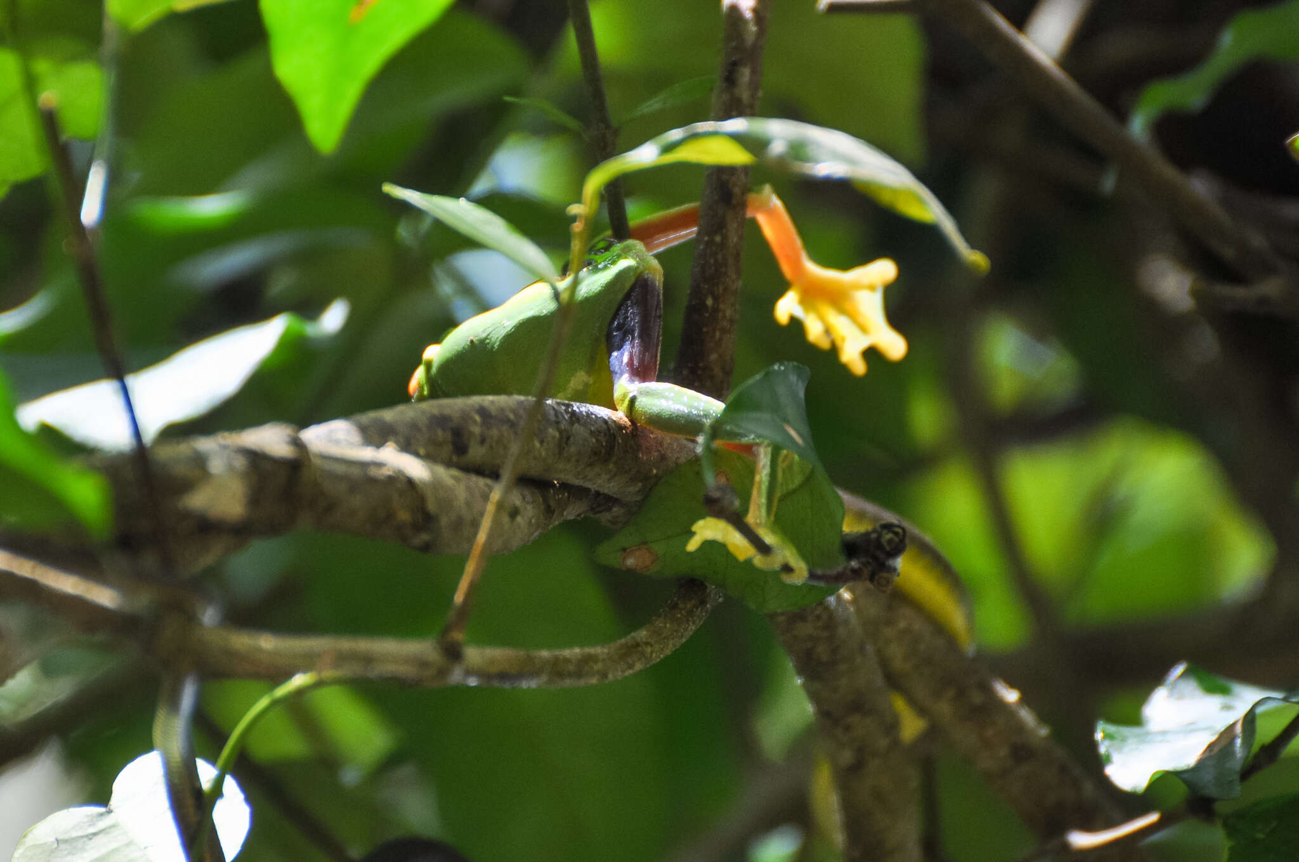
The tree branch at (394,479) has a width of 13 mm.
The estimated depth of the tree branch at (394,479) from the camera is 167 mm.
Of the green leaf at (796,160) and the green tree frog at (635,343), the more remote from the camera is the green tree frog.
